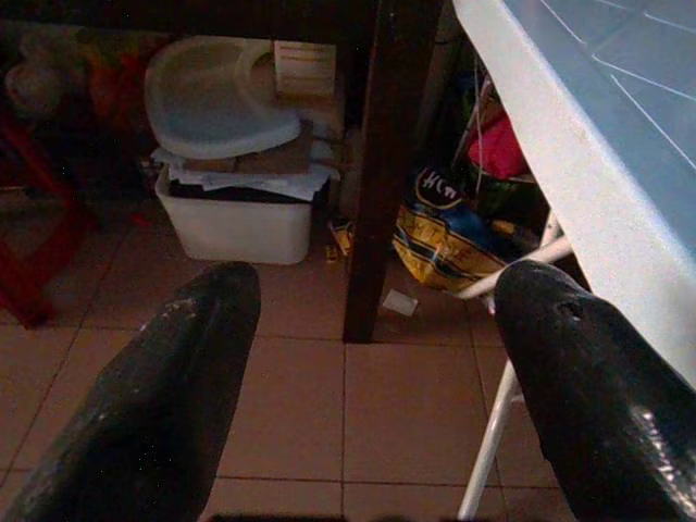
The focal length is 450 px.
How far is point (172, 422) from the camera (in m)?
0.061
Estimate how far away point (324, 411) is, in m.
0.822
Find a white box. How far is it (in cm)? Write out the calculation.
Position in the image: (215, 231)
Edges: (166, 211), (308, 244)
Size in pixels = sqrt((308 - 166)^2 + (244 - 211)^2) = 146 px
Actual size: about 30.7 cm
Distance from the camera = focal length * actual size / size in pixels = 450 * 30.7 / 146 = 94.6 cm
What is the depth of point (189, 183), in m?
0.894
